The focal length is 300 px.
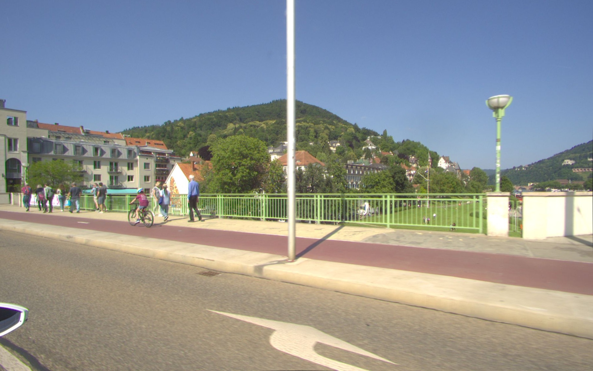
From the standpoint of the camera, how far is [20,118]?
5492cm

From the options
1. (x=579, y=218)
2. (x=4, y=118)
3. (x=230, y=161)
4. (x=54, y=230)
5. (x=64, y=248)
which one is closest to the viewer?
(x=579, y=218)

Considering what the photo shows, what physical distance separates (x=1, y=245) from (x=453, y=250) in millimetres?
11904

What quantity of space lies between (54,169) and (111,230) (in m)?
50.3

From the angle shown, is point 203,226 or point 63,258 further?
point 203,226

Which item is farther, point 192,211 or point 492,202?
point 192,211

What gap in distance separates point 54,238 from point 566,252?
542 inches

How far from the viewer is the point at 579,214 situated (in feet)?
25.0

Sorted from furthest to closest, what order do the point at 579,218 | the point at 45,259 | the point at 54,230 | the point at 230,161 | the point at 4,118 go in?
the point at 4,118 > the point at 230,161 > the point at 54,230 > the point at 579,218 > the point at 45,259

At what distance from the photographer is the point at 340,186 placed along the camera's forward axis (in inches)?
2723

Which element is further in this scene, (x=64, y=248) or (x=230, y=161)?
(x=230, y=161)

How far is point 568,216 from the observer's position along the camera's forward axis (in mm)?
7550

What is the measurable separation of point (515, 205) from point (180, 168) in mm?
63452

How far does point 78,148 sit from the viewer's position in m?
64.8

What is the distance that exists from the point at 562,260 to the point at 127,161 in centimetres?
7356

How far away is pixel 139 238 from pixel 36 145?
63.4 m

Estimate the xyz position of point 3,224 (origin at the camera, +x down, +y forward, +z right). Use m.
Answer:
(1.33, 12.66, -12.23)

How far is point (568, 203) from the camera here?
755 centimetres

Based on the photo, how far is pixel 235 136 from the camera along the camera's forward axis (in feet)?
139

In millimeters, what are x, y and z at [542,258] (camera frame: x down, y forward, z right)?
(1197, 5601, 4543)

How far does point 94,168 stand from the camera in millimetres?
61168

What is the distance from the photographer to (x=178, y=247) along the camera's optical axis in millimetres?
7199

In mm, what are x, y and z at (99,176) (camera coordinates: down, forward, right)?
(-2939, 61993, -40253)
